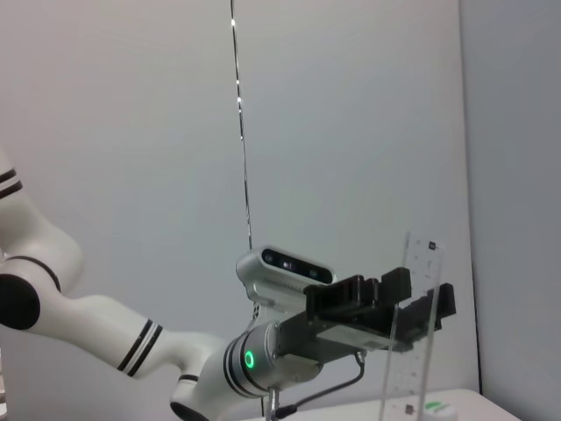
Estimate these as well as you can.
the spot at <417, 93> range from camera	91.5 cm.
sensor-to-spot at <324, 55> distance	89.3 cm.
camera range to the spot at <273, 120>	88.9 cm.
